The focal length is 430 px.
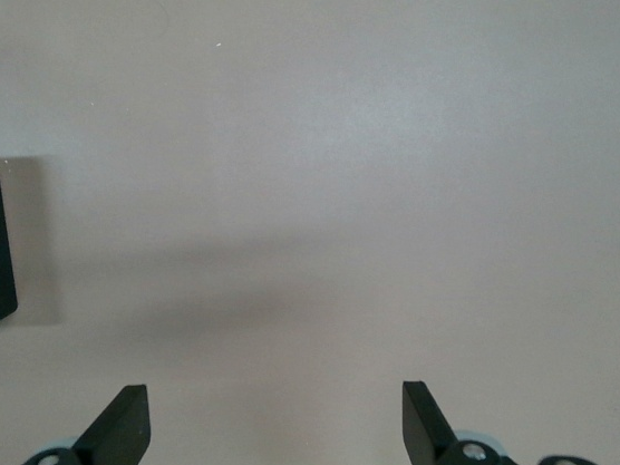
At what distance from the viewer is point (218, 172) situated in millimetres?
615

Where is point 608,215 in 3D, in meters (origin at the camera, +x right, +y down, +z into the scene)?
(0.424, -0.024, 0.613)

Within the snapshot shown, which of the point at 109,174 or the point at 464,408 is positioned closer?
the point at 109,174

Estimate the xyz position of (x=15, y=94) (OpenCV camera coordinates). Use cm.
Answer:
(-41.9, -19.6, 60.2)

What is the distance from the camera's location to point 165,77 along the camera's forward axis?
596 millimetres

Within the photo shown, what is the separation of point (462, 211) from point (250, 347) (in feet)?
1.216

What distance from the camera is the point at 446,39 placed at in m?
0.583

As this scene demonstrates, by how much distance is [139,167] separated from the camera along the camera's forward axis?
0.615 metres

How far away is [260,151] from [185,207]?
0.136 metres

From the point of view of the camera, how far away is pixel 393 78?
0.591 metres

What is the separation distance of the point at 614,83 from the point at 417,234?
33.4cm

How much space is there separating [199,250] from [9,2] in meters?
0.427

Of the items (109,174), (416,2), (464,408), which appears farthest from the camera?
(464,408)

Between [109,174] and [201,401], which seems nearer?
[109,174]

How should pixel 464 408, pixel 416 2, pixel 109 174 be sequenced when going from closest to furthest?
pixel 416 2, pixel 109 174, pixel 464 408

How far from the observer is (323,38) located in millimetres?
585

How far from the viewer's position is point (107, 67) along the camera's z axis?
595 mm

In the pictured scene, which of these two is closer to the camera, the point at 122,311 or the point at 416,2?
the point at 416,2

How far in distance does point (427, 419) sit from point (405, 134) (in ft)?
1.725

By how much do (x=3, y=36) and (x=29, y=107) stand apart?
0.100 m

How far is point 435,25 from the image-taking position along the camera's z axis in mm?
580

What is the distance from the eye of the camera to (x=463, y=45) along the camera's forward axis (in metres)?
0.583

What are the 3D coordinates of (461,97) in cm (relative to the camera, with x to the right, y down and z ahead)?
(20.7, -18.5, 59.3)
